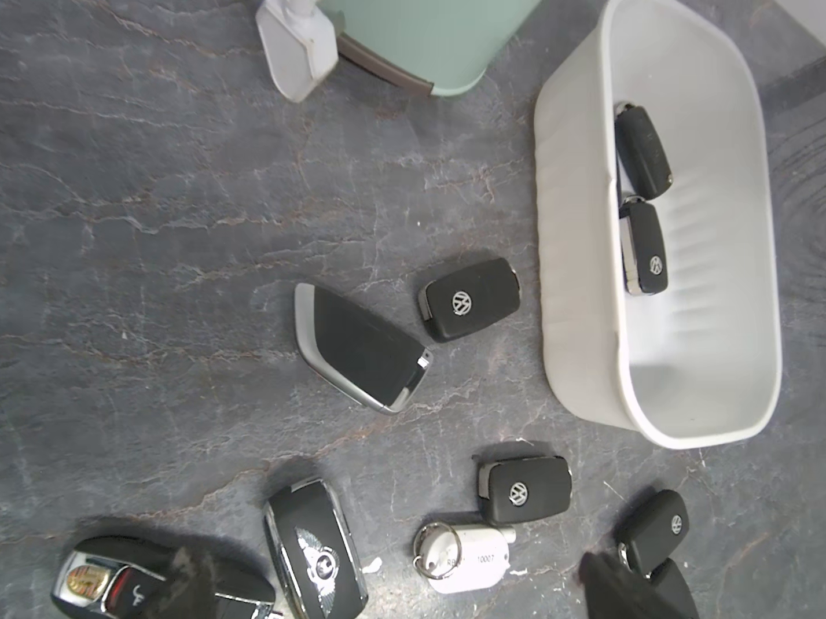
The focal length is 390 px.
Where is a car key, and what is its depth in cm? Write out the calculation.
Location: (650, 536)
Edges: (633, 512), (674, 549)
Span in pixels = √((674 − 633)² + (549 − 512)²) = 55 px
Actual span ≈ 3.9 cm
Distance from the camera = focal length × actual span / span in pixels = 390 × 3.9 / 55 = 27.7 cm
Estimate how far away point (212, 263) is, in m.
0.177
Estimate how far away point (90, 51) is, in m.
0.162
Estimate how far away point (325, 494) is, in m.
0.175
